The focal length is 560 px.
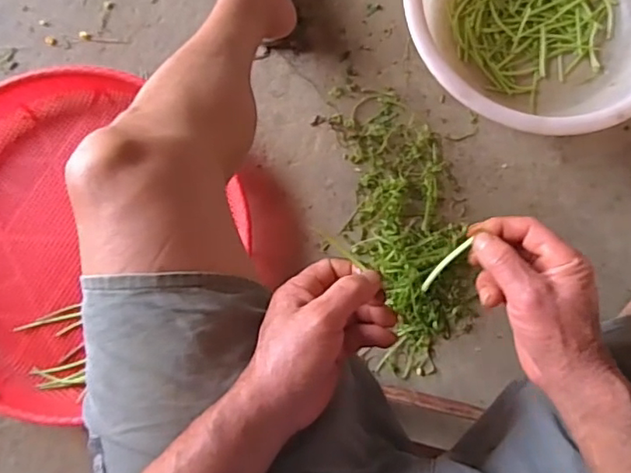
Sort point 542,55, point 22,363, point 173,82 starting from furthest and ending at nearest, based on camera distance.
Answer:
point 22,363 → point 542,55 → point 173,82

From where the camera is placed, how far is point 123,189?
42.5 cm

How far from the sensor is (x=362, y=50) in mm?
797

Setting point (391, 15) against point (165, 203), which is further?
point (391, 15)

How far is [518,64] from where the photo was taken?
774mm

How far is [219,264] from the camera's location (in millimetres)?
454

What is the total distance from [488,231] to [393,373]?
0.441m

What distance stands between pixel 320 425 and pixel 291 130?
48.7 centimetres

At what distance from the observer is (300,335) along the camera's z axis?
0.389 meters

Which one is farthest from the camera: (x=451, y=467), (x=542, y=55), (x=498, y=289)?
(x=542, y=55)

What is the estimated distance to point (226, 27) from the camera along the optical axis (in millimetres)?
628

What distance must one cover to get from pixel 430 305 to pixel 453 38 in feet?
1.267

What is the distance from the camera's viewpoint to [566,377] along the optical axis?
36.9cm

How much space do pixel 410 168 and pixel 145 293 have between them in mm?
470

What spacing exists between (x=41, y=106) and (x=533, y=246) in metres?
0.716

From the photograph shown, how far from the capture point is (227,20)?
0.637 meters

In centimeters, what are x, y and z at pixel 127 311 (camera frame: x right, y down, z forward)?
(-13.0, 5.1, 42.0)

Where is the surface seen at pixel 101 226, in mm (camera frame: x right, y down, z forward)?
(-153, -10, 430)

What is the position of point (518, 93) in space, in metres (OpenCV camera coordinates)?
(0.297, -0.209, 0.777)

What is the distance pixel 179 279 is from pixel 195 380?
0.071 metres

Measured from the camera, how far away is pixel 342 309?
0.398m

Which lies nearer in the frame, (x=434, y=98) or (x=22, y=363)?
(x=434, y=98)

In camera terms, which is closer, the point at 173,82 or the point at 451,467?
the point at 451,467
